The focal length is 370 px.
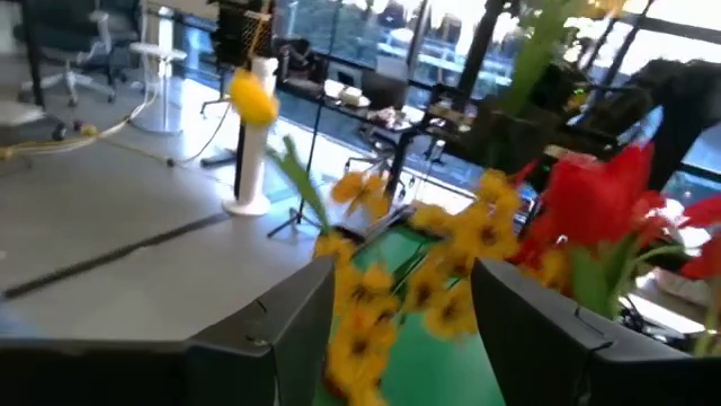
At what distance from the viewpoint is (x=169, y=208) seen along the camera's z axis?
2.20m

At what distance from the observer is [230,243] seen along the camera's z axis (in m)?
2.03

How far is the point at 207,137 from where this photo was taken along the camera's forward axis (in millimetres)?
3351

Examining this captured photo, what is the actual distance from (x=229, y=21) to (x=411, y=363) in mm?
2394

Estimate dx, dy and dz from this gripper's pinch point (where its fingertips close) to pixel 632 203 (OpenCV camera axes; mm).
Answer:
(117, -21, 61)

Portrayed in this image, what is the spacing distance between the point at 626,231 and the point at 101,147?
10.836 feet

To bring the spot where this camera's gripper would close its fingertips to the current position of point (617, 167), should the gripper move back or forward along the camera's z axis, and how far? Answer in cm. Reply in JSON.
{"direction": "forward", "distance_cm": 5.6}

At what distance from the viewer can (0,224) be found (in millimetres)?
1735

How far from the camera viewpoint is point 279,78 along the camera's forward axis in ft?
7.37

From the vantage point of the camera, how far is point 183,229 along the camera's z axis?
6.685 feet

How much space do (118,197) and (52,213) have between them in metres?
0.33

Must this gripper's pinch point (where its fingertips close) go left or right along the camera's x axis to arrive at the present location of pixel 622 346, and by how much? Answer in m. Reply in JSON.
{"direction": "right", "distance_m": 0.030}

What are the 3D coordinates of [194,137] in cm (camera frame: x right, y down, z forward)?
(-153.5, -63.1, 328.4)

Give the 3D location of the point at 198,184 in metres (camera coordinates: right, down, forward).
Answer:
(-1.157, -0.157, 2.546)

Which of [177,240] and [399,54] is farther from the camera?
[399,54]

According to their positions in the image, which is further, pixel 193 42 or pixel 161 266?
pixel 193 42

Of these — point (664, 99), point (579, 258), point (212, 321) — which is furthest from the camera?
point (212, 321)

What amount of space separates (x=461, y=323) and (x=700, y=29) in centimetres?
324.5

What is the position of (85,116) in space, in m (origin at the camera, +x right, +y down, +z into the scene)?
(-2.371, -0.765, 3.068)

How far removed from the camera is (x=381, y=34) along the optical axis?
3353mm

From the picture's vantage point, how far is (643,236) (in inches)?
7.26

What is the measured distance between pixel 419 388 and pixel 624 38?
10.063 feet

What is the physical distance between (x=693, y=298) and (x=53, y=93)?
5499 mm

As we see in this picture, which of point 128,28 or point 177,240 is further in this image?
point 128,28

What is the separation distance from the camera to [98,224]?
6.247ft

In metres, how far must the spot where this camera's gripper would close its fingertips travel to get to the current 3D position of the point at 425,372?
0.37

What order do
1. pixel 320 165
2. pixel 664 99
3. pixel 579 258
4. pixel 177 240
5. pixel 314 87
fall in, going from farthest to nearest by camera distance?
pixel 320 165 > pixel 314 87 > pixel 177 240 > pixel 664 99 > pixel 579 258
